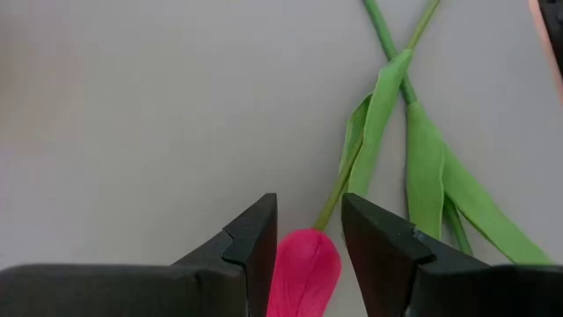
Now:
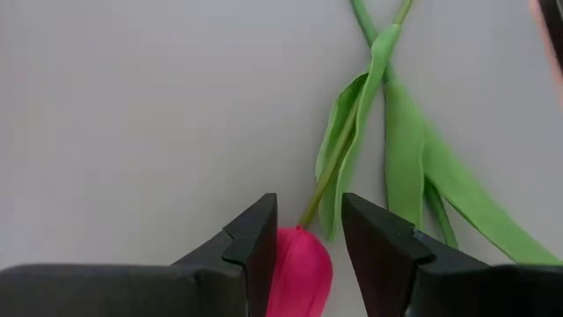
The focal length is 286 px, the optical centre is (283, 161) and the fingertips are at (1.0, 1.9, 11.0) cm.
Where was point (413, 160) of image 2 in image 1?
[433, 178]
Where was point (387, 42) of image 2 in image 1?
[396, 69]
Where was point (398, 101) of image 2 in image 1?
[418, 122]
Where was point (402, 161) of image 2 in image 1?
[423, 179]
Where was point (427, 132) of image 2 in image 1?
[445, 153]
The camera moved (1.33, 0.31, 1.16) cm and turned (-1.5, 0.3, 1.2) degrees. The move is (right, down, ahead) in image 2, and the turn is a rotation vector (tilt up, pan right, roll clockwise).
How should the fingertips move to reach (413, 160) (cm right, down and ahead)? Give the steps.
In image 1: (433, 178)
Lens distortion: small
Without the rotation = (433, 178) rotated by (1.5, -0.3, -1.2) degrees = (431, 167)
Disparity in x = 431 − 413 = 18 px
Pixels from centre = 431 − 283 = 148 px
Depth = (focal length × move right − pixels from centre × move ahead) ÷ disparity = (286 × 1.33 − 148 × 1.16) ÷ 18 = (380.38 − 171.68) ÷ 18 = 208.7 ÷ 18 = 11.6 cm
Right of the camera = (x − centre x) × depth ÷ focal length = (413 − 283) × 11.6 ÷ 286 = 5.3 cm
Down from the camera = (y − centre y) × depth ÷ focal length = (160 − 161) × 11.6 ÷ 286 = 0.0 cm
From the fingertips = (right, down, depth) − fingertips = (5.3, 0.0, 11.6) − (1.0, 1.9, 11.0) = (4.3, -1.9, 0.6) cm
Is that point where the fingertips would close? maybe
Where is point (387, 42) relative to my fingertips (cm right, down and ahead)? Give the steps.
In image 1: (396, 69)
Lens distortion: small
Without the rotation = (396, 69) rotated by (1.5, -0.3, -1.2) degrees = (393, 59)
Disparity in y = 59 − 42 = 17 px
Pixels from centre = 59 − 161 = -102 px
Depth = (focal length × move down − pixels from centre × move ahead) ÷ disparity = (286 × 0.31 − (-102) × 1.16) ÷ 17 = (88.66 − (-118.32)) ÷ 17 = 206.98 ÷ 17 = 12.2 cm
Right of the camera = (x − centre x) × depth ÷ focal length = (387 − 283) × 12.2 ÷ 286 = 4.4 cm
Down from the camera = (y − centre y) × depth ÷ focal length = (42 − 161) × 12.2 ÷ 286 = -5.1 cm
From the fingertips = (right, down, depth) − fingertips = (4.4, -5.1, 12.2) − (1.0, 1.9, 11.0) = (3.4, -7.0, 1.2) cm
Is that point where the fingertips would close? no
